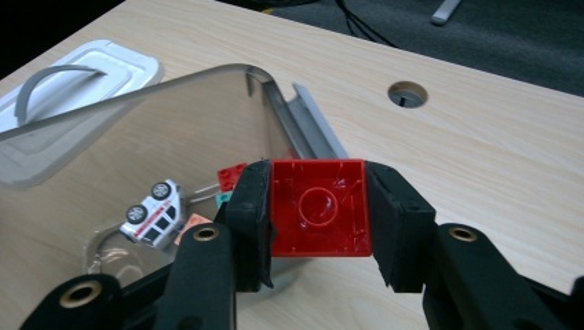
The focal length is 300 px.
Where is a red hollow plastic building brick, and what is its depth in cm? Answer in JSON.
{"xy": [317, 206], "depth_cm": 10.0}
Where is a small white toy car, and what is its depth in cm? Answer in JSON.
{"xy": [152, 212], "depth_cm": 26.2}
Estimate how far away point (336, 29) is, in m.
1.578
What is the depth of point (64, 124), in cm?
21.9
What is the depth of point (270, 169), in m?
0.101
